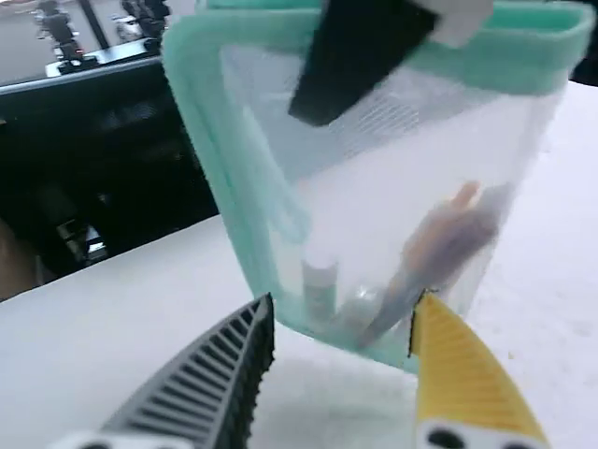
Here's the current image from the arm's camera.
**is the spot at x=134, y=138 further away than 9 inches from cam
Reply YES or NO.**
YES

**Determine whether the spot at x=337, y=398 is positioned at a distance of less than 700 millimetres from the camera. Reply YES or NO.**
YES

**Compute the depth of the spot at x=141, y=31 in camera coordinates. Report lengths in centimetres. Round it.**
113 centimetres

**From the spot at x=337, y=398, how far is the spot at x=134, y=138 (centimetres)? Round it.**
41 centimetres

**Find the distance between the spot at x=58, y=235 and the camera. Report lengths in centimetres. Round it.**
149 centimetres

